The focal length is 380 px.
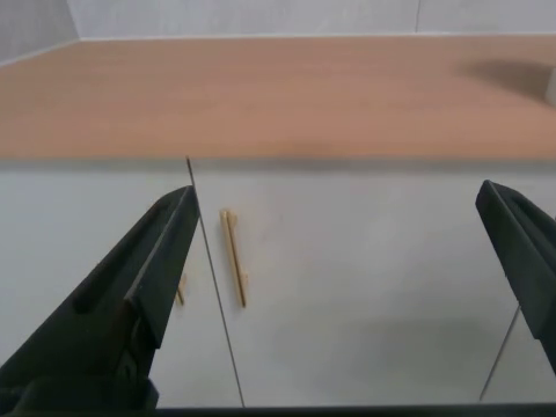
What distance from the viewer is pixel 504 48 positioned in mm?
688

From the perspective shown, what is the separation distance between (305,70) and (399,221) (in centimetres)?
31.0

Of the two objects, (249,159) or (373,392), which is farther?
(373,392)

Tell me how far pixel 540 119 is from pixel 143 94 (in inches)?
18.91

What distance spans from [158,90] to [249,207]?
23.6cm

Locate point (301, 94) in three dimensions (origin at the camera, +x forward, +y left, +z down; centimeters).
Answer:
(48.5, -3.2, -14.6)

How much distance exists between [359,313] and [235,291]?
0.17 m

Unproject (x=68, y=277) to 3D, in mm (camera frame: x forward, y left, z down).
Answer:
(537, 282, 94)

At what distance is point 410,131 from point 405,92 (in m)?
0.14

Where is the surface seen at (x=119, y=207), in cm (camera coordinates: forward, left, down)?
(44.5, 17.7, 0.0)

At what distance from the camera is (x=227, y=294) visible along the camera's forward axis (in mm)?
517

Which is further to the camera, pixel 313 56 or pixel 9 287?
pixel 313 56

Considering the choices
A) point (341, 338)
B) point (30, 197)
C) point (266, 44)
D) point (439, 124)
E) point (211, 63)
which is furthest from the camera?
point (266, 44)

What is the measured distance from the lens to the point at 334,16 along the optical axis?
33.10 inches

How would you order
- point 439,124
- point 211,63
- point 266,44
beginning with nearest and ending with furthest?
point 439,124 → point 211,63 → point 266,44

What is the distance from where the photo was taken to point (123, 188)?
0.43 metres

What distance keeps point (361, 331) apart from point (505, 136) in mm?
328

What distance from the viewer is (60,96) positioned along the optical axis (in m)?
0.53

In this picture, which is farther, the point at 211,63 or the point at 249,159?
the point at 211,63

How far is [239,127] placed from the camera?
398 mm

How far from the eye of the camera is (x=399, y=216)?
40.2cm

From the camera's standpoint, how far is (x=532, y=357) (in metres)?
0.53

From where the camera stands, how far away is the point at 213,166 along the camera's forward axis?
0.39 metres
